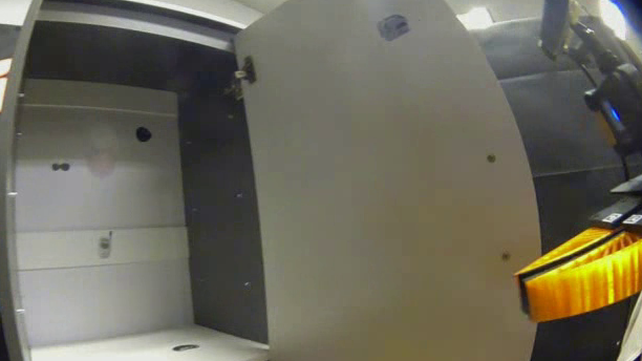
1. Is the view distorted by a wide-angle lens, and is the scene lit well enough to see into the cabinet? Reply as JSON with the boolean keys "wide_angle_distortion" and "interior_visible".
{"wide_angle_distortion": true, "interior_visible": true}
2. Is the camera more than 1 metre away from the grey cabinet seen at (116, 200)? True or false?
false
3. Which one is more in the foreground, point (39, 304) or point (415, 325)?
point (415, 325)
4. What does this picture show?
A wide-angle view of an empty cabinet with its pale door standing open, with orange gripper parts at the right edge.
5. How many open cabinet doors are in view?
One
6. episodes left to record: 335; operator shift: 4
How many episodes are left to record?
335 episodes
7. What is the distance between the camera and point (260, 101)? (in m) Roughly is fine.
0.51
